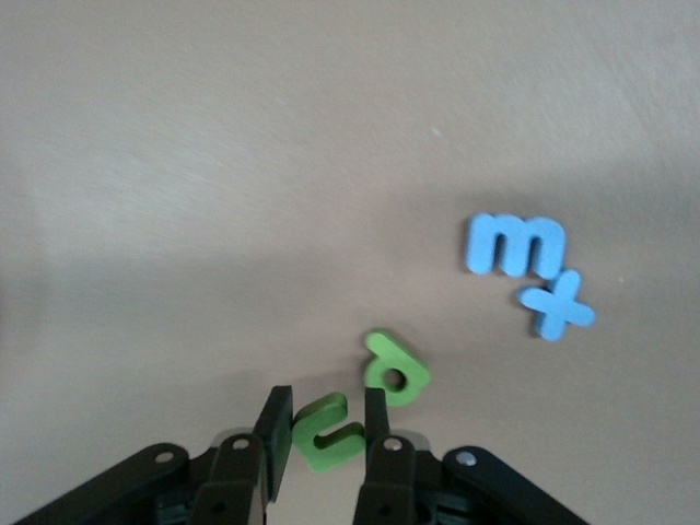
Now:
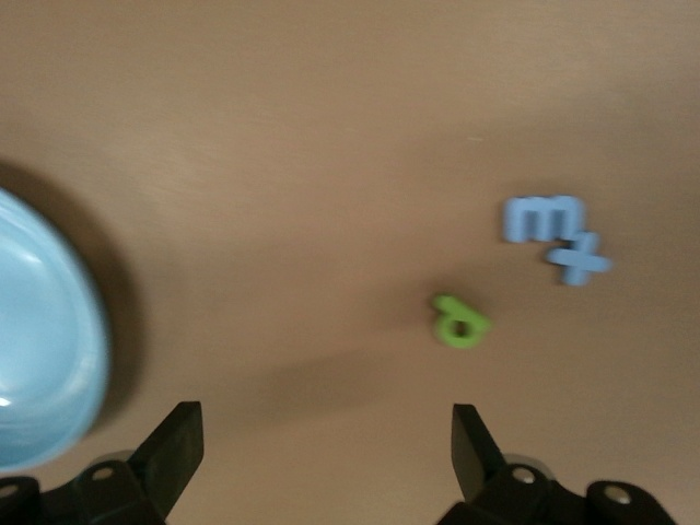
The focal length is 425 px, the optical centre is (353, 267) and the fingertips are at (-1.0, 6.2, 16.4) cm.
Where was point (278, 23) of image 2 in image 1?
out of view
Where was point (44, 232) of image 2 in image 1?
out of view
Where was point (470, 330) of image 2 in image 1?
[404, 381]
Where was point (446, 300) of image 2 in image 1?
[378, 338]
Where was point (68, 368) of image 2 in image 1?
out of view
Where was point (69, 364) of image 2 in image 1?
out of view
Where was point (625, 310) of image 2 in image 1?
[607, 379]
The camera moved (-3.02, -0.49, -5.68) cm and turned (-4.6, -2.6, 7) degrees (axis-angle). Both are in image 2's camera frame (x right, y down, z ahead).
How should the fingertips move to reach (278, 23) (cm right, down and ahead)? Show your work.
Same point in image 1: out of view, so can't triangulate
Depth by eye ≈ 21.6 cm
Right of the camera = (x - centre x) · depth / focal length = (278 - 353) · 21.6 / 425 = -3.8 cm
Down from the camera = (y - centre y) · depth / focal length = (23 - 267) · 21.6 / 425 = -12.4 cm
From the fingertips = (right, down, depth) - fingertips = (-3.8, -12.4, 21.6) - (-1.0, 6.2, 16.4) = (-2.8, -18.6, 5.2) cm
Would the fingertips close on that exact spot? no
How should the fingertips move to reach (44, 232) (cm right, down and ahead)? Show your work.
Same point in image 1: out of view, so can't triangulate
Depth by eye ≈ 22.5 cm
Right of the camera ≈ -16.6 cm
Down from the camera ≈ -1.9 cm
From the fingertips = (right, down, depth) - fingertips = (-16.6, -1.9, 22.5) - (-1.0, 6.2, 16.4) = (-15.6, -8.1, 6.1) cm
Would the fingertips close on that exact spot? no
